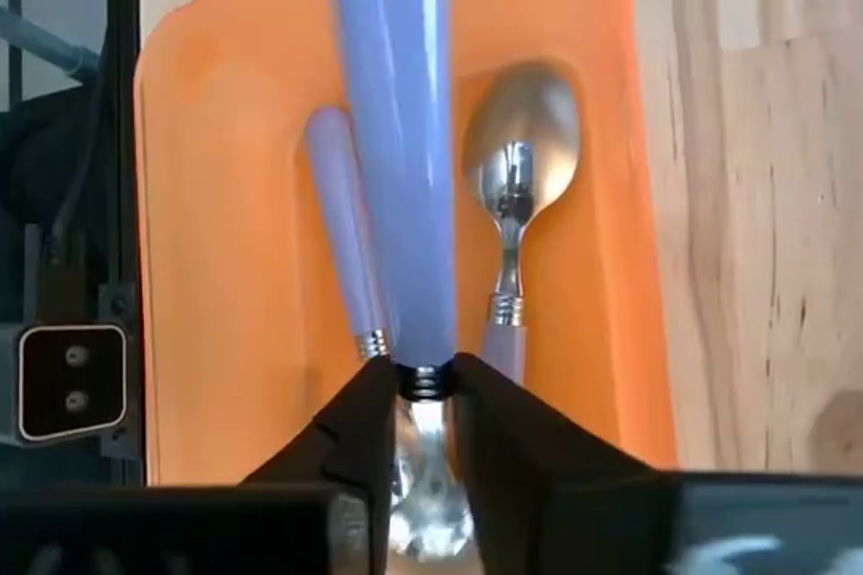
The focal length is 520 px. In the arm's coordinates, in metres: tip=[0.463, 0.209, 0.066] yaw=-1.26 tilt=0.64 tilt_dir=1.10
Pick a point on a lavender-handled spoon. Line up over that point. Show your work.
Lavender-handled spoon: at (397, 192)
Where the gripper would land: (423, 377)
Error right in the image ~ 0.007 m (measured parallel to the ground, though from here the point appears left of the landing spot)
Error up in the image ~ 0.032 m
Image right, in the arm's axes = (cos(yaw), sin(yaw)) = (cos(-1.26), sin(-1.26)) = (0.306, -0.952)
Image up, in the arm's axes = (-sin(yaw), cos(yaw)) = (0.952, 0.306)
Move = error right * image right + error up * image up = 0.007 * (0.306, -0.952) + 0.032 * (0.952, 0.306) = (0.033, 0.003) m
Goal = tip + move = (0.463, 0.209) + (0.033, 0.003) = (0.496, 0.212) m
Length of the move = sqrt(0.033**2 + 0.003**2) = 0.033 m
Lined up before moving (within 0.02 m)? 0.033 >= 0.02, so no
